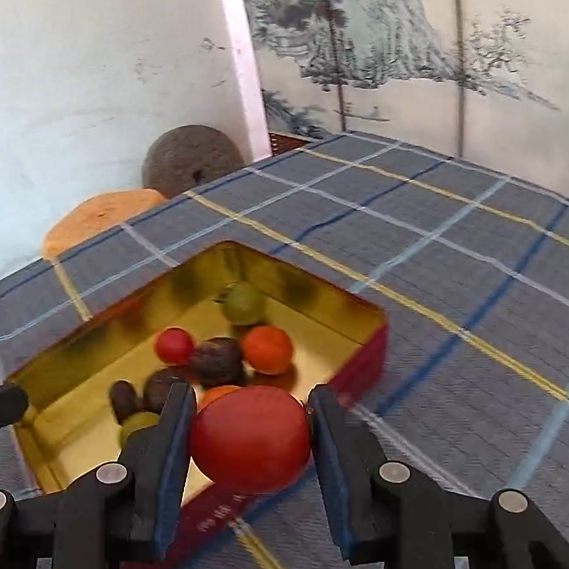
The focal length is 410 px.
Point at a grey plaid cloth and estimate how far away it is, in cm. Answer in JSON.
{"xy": [423, 225], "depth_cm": 42.1}
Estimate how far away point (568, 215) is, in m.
0.395
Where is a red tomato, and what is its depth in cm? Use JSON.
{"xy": [251, 443], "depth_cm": 9.6}
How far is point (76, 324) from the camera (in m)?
0.384
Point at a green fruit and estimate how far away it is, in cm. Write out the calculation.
Position in the image: (243, 306)
Edge pixels: (242, 281), (242, 325)
Size in the image = 325 - 281 = 44 px
Physical size ~ 3.6 cm
Distance from the camera = focal length * physical size / size in the image = 410 * 3.6 / 44 = 33.5 cm
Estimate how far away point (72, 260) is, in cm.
49.2
